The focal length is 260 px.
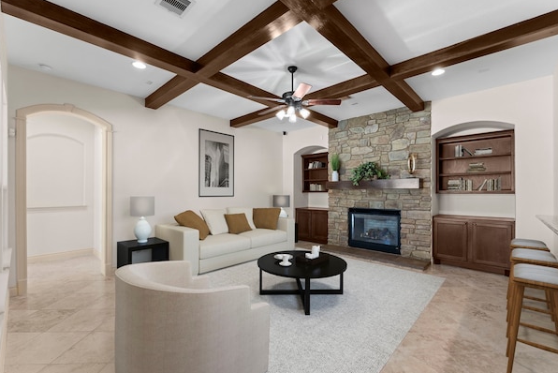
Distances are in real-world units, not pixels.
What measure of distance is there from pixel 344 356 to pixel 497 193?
160 inches

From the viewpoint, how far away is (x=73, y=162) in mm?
5048

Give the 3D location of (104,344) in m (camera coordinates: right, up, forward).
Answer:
(-1.47, -1.33, 2.21)

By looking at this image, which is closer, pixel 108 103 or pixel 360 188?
pixel 108 103

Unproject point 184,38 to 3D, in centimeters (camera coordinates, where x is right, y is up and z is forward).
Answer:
(-97, 152, 274)

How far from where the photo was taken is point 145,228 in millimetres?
3955

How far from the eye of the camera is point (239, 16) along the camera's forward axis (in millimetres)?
2380

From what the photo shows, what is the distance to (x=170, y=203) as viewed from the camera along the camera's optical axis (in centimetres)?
478

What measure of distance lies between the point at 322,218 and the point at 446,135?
10.2ft

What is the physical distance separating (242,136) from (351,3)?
161 inches

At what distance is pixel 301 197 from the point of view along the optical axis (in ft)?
23.5

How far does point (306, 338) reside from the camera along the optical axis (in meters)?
2.25

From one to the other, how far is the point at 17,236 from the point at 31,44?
2240 millimetres

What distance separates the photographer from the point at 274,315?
2.68 m

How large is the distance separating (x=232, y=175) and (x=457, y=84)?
434cm

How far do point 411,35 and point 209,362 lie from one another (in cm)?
328

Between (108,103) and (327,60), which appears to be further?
(108,103)

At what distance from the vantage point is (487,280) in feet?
12.1

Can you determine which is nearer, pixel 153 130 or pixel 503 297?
pixel 503 297

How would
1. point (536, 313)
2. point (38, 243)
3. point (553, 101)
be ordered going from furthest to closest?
1. point (38, 243)
2. point (553, 101)
3. point (536, 313)

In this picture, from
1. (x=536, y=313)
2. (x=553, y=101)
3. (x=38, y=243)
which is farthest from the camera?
(x=38, y=243)

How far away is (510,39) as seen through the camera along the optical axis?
250 centimetres

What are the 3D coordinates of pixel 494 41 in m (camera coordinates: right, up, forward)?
(2.13, 1.42, 2.57)
